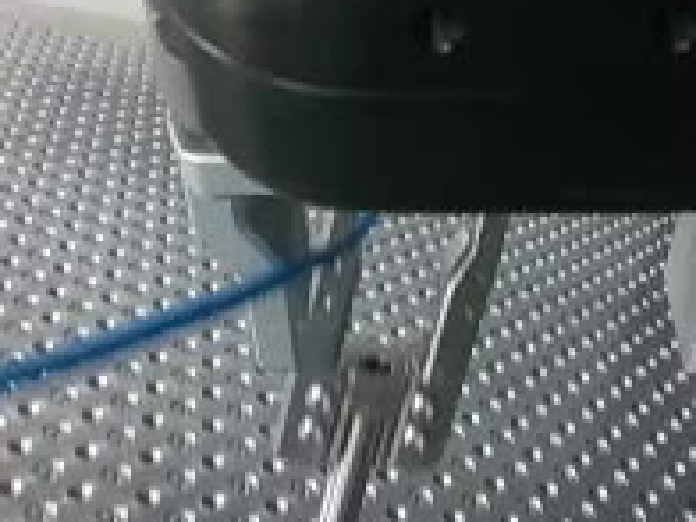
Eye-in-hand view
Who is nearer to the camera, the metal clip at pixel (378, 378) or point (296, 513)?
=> The metal clip at pixel (378, 378)
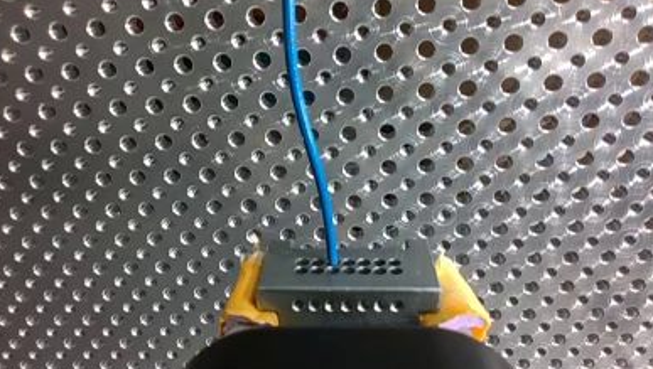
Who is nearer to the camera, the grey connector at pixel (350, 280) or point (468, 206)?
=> The grey connector at pixel (350, 280)
